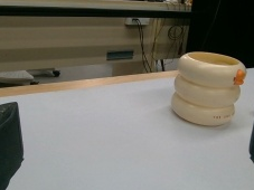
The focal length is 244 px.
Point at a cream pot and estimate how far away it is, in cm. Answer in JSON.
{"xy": [208, 88], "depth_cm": 35.6}
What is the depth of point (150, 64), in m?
1.857
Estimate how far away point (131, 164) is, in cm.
28.7
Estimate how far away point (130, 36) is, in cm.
168.4
